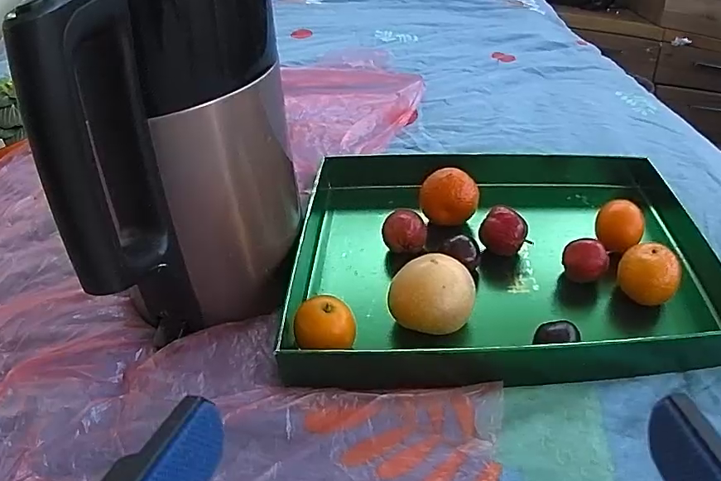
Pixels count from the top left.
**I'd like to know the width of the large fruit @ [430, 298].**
2.0 inches

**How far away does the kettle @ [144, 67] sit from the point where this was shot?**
8.0 inches

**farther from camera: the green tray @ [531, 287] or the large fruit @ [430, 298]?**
the green tray

